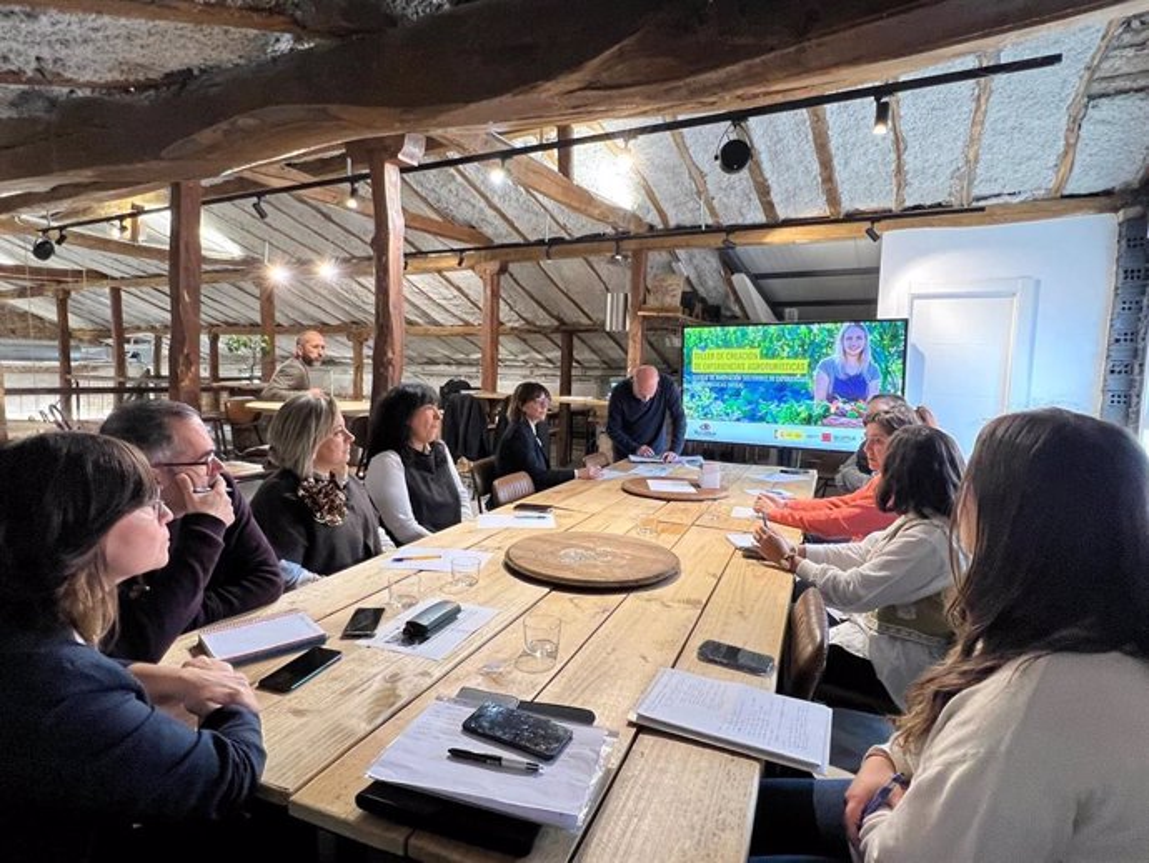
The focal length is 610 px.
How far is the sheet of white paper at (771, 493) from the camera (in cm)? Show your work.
Edges: (746, 489), (791, 496)
Physical size parallel to the image plane ≈ 23.5 cm
Apparent size = √((791 − 746)² + (496 − 489)²) = 46 px
Distance from the camera = focal length × physical size / apparent size = 610 × 23.5 / 46 = 311.6 cm
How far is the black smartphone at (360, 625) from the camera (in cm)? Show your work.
Edges: (341, 638), (384, 608)
Physical size parallel to the image plane ≈ 11.8 cm
Apparent size = √((384 − 341)² + (638 − 608)²) = 52 px
Distance from the camera = focal length × physical size / apparent size = 610 × 11.8 / 52 = 138.4 cm
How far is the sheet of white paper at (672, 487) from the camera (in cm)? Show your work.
Edges: (646, 485), (697, 488)
Physical size parallel to the image plane ≈ 26.6 cm
Apparent size = √((697 − 646)² + (488 − 485)²) = 51 px
Distance from the camera = focal length × physical size / apparent size = 610 × 26.6 / 51 = 318.2 cm
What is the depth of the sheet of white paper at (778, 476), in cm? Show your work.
Edges: (754, 476), (810, 476)
Physical size parallel to the image plane ≈ 33.2 cm
Apparent size = 810 − 754 = 56 px
Distance from the camera = focal length × physical size / apparent size = 610 × 33.2 / 56 = 361.6 cm
